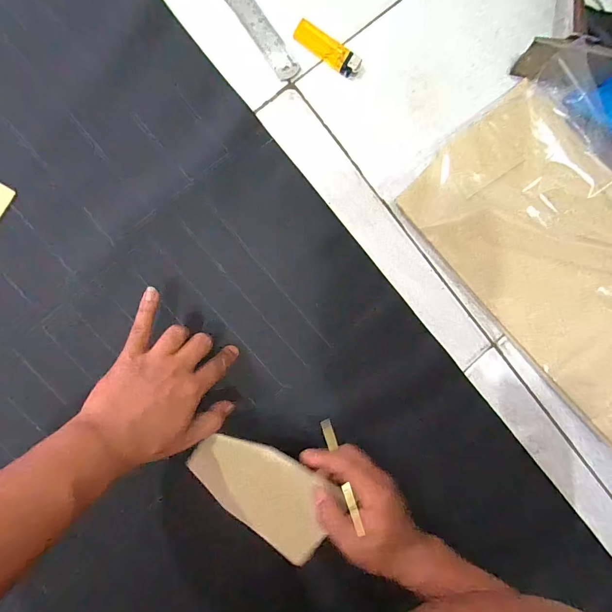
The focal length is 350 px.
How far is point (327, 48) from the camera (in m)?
0.393
